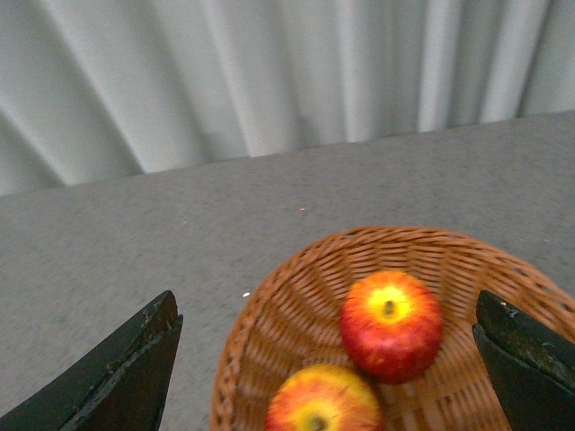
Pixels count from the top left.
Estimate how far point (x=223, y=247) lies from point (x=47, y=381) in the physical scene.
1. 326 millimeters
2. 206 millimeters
2
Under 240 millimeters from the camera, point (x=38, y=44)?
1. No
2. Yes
1
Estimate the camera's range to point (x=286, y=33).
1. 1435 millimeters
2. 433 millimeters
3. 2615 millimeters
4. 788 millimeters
2
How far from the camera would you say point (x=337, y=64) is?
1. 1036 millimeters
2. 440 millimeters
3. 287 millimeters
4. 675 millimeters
2
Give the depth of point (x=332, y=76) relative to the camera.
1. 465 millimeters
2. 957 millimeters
1
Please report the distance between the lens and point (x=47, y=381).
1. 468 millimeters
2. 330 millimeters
2
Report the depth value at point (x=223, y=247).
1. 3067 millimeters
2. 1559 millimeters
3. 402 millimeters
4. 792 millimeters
3
